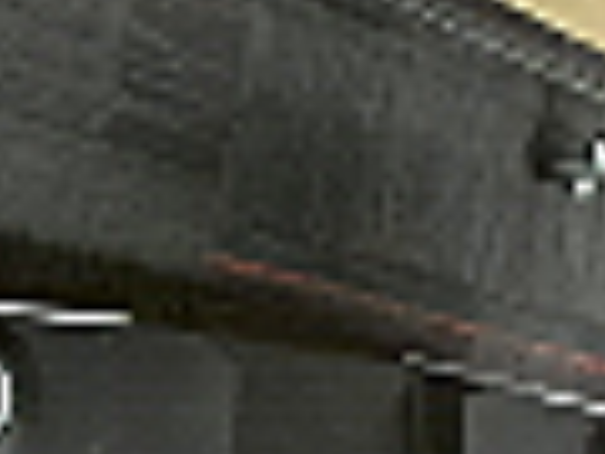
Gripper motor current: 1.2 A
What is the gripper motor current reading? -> 1.2 A
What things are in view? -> A dark grey surface, a reddish line, bright whitish edges, a pale tan patch in a top corner and grey panels along the bottom.
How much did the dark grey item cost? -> The photo can't tell me that.
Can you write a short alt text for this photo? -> A blurry close-up of a dark grey surface with a thin reddish line running diagonally across it.
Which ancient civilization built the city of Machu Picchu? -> The Inca built Machu Picchu in the 15th century.
Find the real distance, not the image one, between the point near (579, 156) and the spot at pixel (378, 206). I need it in millimetres. Tell me briefly. -> Roughly 261 millimetres.
Of the two, the spot at pixel (156, 136) and the point near (579, 156), which one is farther back? Tell me briefly. -> The farther one is the point near (579, 156).
